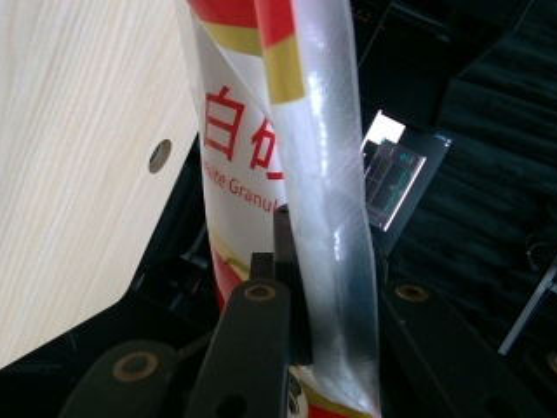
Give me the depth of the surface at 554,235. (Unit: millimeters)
Close to 1895 mm.

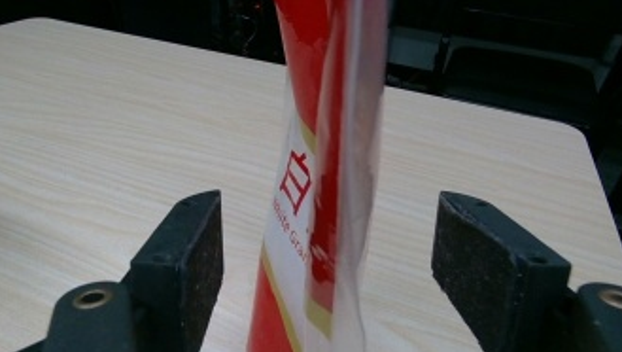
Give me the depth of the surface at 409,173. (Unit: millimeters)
Close to 356 mm.

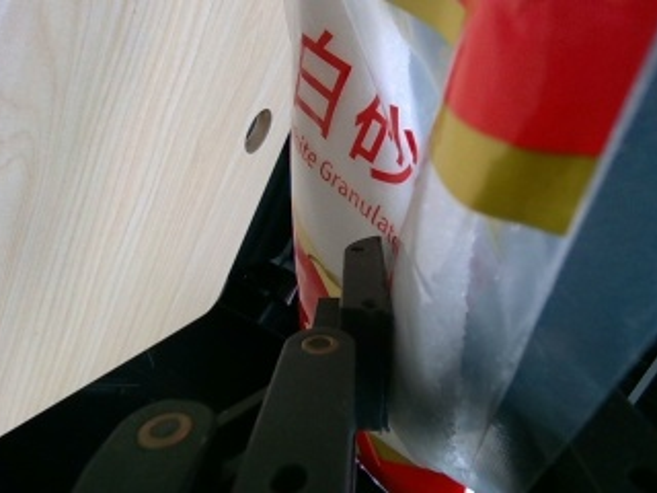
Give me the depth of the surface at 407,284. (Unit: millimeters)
Close to 76 mm.

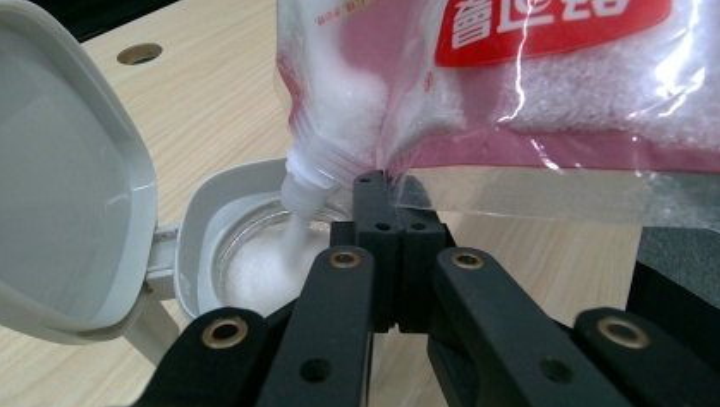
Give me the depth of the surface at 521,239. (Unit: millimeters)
Close to 252 mm.

